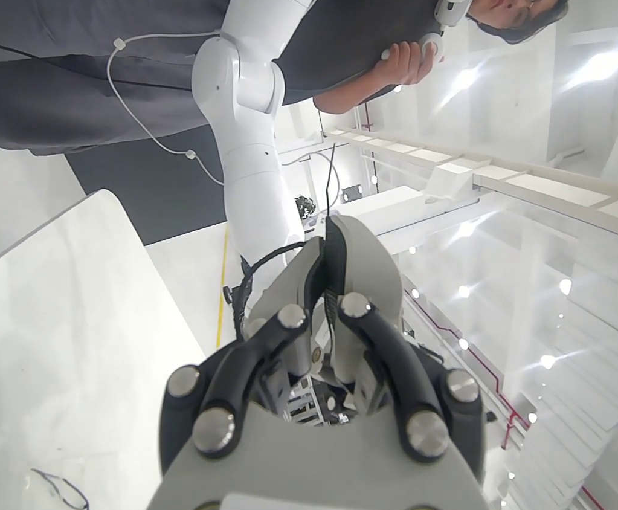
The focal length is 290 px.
1. Point to the table. If something is missing from the image, reply skip.
(40, 304)
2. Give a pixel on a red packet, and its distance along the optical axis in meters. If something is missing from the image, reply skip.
skip
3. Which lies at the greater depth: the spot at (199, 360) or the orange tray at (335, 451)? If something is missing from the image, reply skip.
skip
4. How far does the camera sit from the spot at (344, 325)?
0.086 m.
